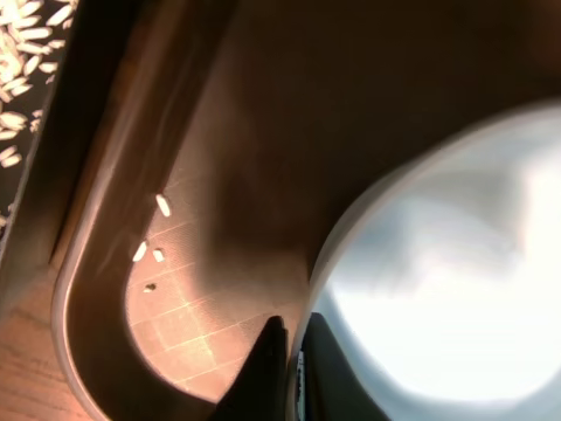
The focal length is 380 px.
**Range to the spot at (427, 290)? I need it in cm.**
12.5 cm

**Guess how far the spot at (455, 345) is from the lens. I need it in cm.**
13.0 cm

**Find the distance between the spot at (187, 317) and the camera. I need it in cm.**
12.5 cm

**Please report the distance between the lens and the spot at (205, 302). I need it in cm.**
12.4 cm

**What distance separates the spot at (351, 326) from the camera? I need it in cm.**
12.5 cm

**Estimate how far from the lens the spot at (143, 29) is. I need it in cm.**
10.6 cm

**What distance separates the spot at (324, 50) from the camera? I need it in cm.**
11.0 cm

